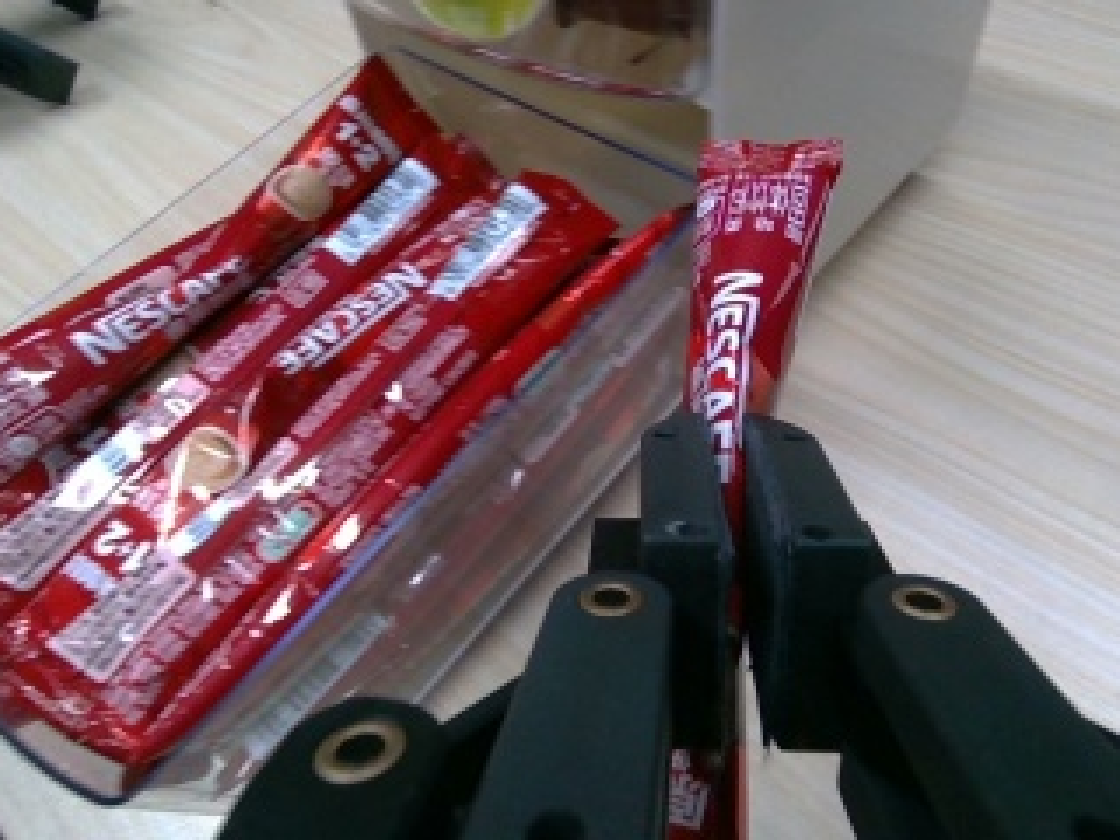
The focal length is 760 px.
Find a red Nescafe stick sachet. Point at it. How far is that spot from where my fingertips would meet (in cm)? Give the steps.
Where the fingertips would meet: pixel (706, 464), depth ≈ 11.2 cm
Red Nescafe stick sachet: pixel (103, 642), depth ≈ 14.1 cm
Forward = object depth - fingertip depth = 14.1 - 11.2 = 2.9 cm
Right of the fingertips ≈ -11.0 cm
Down from the fingertips ≈ 3.5 cm
Distance = √(forward² + right² + down²) = √(2.9² + (-11.0)² + 3.5²) = 11.9 cm
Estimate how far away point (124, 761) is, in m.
0.13
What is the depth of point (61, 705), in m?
0.13
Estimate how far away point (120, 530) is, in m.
0.15
